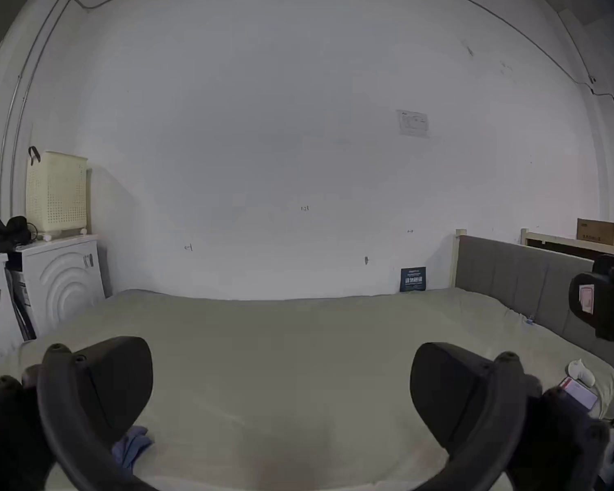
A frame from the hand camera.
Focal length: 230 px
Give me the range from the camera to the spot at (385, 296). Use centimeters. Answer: Somewhere near 116.8 centimeters.
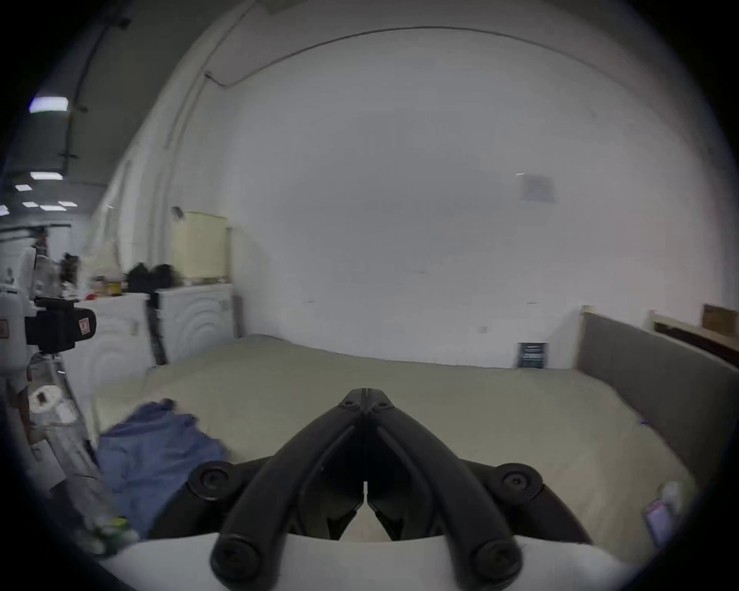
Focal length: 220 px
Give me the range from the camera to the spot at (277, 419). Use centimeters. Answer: Somewhere near 53.6 centimeters.
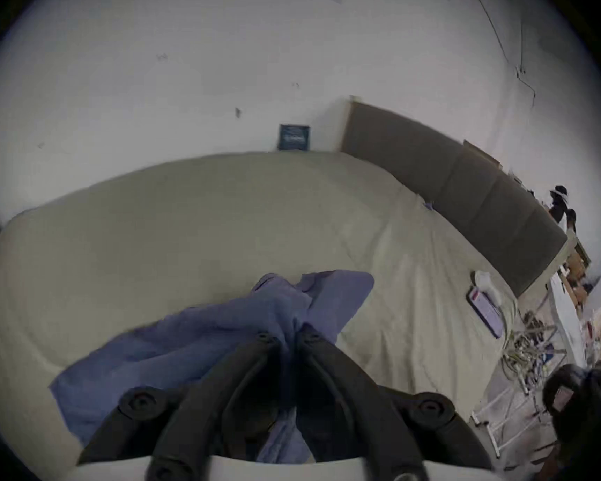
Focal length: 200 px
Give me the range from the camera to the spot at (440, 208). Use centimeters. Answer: Somewhere near 60.0 centimeters.
